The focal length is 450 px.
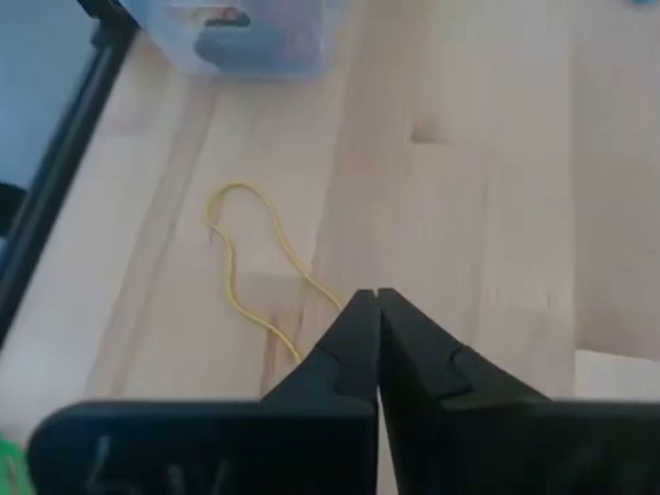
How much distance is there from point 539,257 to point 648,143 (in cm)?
9.9

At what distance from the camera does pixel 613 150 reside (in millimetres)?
261

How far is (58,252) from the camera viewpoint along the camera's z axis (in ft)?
0.950

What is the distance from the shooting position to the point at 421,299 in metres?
0.244

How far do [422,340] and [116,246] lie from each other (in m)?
0.257

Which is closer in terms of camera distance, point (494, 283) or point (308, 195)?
point (494, 283)

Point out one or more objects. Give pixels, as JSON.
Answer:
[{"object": "loose yellow band", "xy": [230, 263]}]

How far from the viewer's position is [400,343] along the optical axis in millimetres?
79

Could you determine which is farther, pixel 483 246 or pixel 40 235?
pixel 40 235

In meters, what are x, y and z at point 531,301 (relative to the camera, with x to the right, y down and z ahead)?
(0.106, 0.029, 0.235)

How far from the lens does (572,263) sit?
24.0 cm

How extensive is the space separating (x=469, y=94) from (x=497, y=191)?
0.073 m

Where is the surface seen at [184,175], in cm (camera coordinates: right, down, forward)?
(-9.7, -4.8, 29.8)

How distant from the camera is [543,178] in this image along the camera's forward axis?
0.855 feet

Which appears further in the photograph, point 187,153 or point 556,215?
point 187,153

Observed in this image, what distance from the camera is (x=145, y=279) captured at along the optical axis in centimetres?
27.2

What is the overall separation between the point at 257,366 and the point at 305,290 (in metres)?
0.049

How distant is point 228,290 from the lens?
26.1cm
